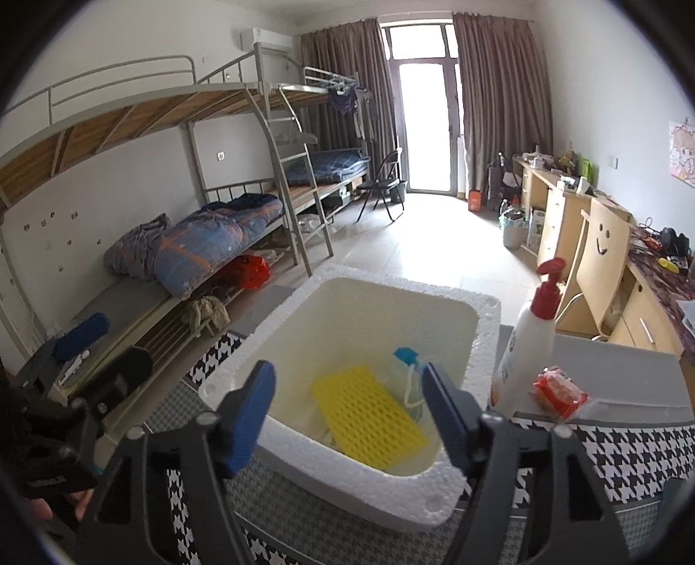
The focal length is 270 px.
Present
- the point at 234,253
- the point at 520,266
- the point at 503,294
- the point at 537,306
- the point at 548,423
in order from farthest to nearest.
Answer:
the point at 520,266
the point at 503,294
the point at 234,253
the point at 548,423
the point at 537,306

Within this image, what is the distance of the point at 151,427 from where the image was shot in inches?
11.11

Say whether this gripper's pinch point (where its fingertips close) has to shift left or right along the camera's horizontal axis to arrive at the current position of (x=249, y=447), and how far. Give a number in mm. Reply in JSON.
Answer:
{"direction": "left", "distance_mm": 33}

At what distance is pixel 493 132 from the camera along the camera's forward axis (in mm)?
2431

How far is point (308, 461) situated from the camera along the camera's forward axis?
0.370 feet

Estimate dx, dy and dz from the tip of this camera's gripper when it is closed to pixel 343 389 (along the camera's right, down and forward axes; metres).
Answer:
(-0.005, 0.056, 0.124)

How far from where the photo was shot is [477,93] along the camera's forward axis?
87.46 inches

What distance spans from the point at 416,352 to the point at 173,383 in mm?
1491

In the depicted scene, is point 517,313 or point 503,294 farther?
point 503,294

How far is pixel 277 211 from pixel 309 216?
2.246 ft

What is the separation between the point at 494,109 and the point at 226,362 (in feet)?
11.813

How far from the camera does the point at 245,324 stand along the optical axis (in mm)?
460

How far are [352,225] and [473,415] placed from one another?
2.761 m

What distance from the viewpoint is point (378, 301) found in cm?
23.5

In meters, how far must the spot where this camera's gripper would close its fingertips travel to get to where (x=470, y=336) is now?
0.116

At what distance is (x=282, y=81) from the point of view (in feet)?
8.636

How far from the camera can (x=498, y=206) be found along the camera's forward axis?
2591 millimetres

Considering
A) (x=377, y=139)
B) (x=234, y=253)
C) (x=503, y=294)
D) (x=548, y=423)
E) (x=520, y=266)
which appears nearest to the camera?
(x=548, y=423)

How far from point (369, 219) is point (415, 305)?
8.989 ft

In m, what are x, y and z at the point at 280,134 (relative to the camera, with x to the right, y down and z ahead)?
(-0.500, -1.202, 1.674)

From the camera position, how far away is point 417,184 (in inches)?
135.40

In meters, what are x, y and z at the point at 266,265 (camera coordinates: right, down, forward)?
(-0.572, -0.218, 1.812)

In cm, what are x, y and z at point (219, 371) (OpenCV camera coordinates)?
(-9.1, 5.3, 16.9)

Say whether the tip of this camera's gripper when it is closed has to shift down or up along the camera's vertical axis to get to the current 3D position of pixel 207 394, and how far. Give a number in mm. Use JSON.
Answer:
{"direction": "down", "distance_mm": 29}

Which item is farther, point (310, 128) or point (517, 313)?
point (310, 128)

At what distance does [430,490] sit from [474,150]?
140.32 inches

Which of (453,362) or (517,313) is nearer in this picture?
(453,362)
